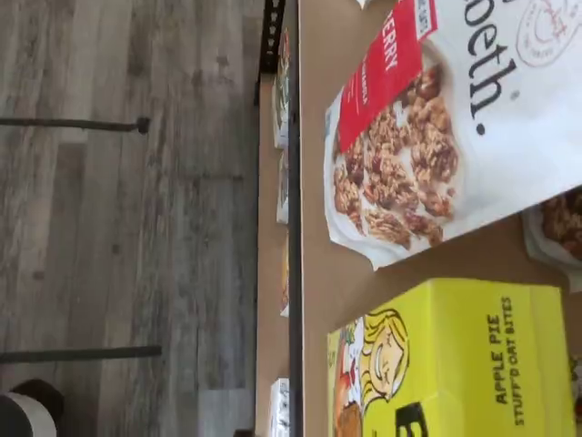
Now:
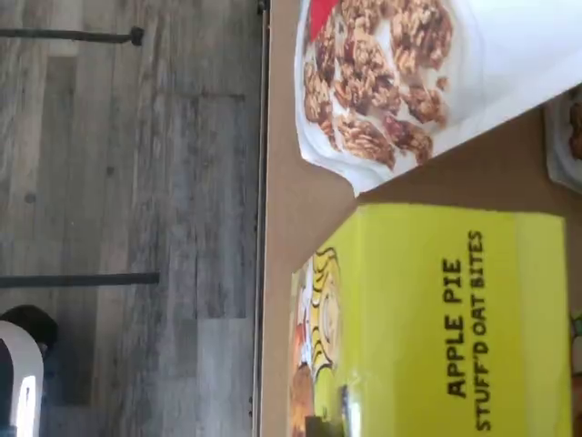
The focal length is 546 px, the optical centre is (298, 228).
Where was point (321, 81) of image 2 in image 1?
[351, 183]
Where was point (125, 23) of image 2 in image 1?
[133, 113]
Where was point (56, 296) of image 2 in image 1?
[61, 370]
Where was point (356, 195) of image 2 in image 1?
[375, 269]
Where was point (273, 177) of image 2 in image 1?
[308, 256]
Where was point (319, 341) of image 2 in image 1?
[369, 381]
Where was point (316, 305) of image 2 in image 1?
[368, 354]
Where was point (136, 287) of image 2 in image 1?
[139, 359]
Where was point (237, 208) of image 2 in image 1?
[236, 282]
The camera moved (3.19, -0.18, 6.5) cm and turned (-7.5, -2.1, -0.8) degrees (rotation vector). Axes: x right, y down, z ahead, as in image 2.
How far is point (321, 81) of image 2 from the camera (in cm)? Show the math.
In image 1: (351, 183)
Lens distortion: small
With the camera's turn undone = (351, 183) rotated by (7.5, 2.1, 0.8) degrees = (374, 110)
Disparity in x = 374 − 321 = 53 px
Pixels from centre = 374 − 298 = 76 px
Depth = (focal length × move right − pixels from centre × move ahead) ÷ disparity = (546 × 3.19 − 76 × 6.5) ÷ 53 = (1741.74 − 494) ÷ 53 = 1247.74 ÷ 53 = 23.5 cm
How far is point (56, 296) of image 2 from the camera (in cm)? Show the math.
In image 1: (61, 370)
Lens distortion: small
With the camera's turn undone = (61, 370) rotated by (7.5, 2.1, 0.8) degrees = (88, 291)
Disparity in x = 88 − 56 = 32 px
Pixels from centre = 88 − 298 = -210 px
Depth = (focal length × move right − pixels from centre × move ahead) ÷ disparity = (546 × 3.19 − (-210) × 6.5) ÷ 32 = (1741.74 − (-1365)) ÷ 32 = 3106.74 ÷ 32 = 97.1 cm
